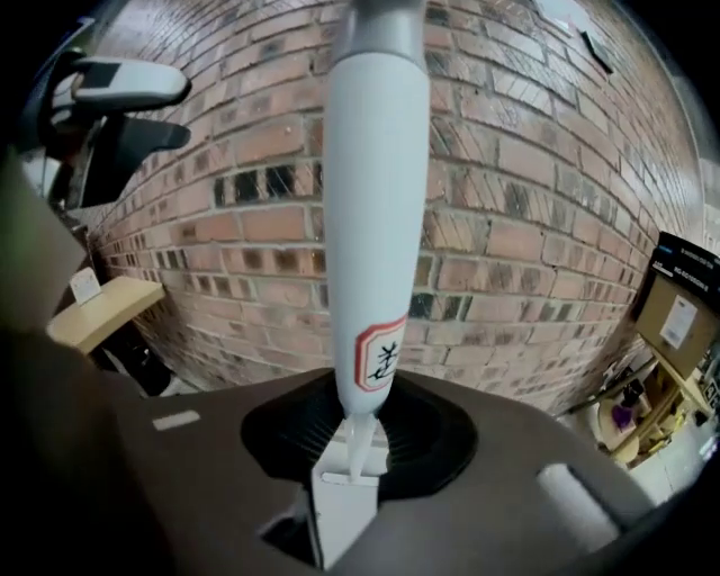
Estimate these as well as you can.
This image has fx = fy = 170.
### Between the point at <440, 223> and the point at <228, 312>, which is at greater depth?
the point at <228, 312>

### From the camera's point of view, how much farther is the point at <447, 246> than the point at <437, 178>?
1.4in

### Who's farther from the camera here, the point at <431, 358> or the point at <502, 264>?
the point at <431, 358>

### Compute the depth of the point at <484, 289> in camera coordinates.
9.1in

